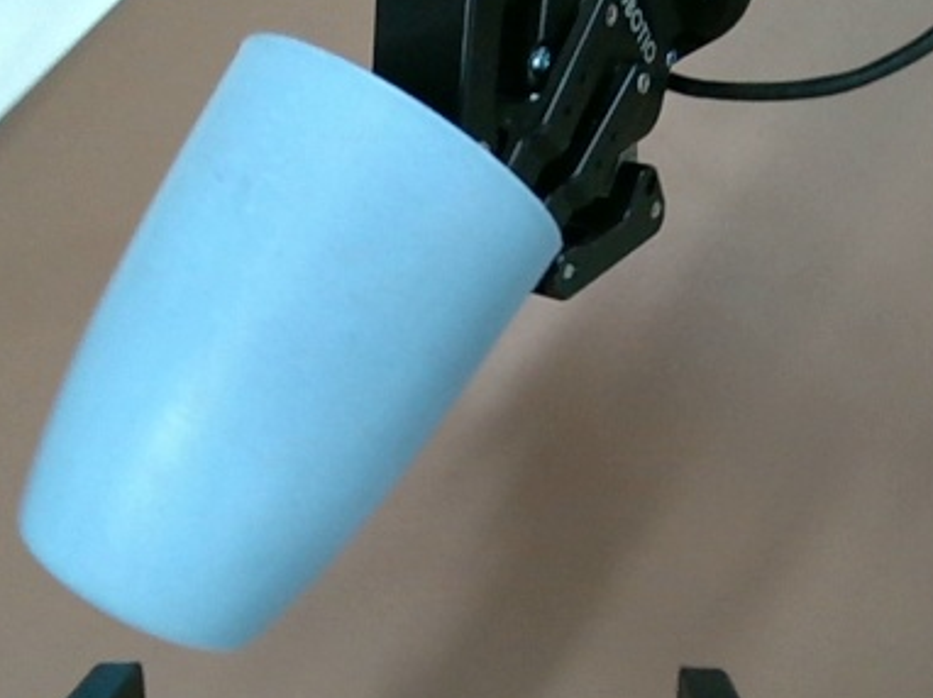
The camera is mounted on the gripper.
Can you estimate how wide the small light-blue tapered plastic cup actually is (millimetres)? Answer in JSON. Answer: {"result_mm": 69}
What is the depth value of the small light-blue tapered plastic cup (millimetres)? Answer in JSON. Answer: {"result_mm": 167}
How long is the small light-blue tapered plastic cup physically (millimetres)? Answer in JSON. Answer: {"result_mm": 109}
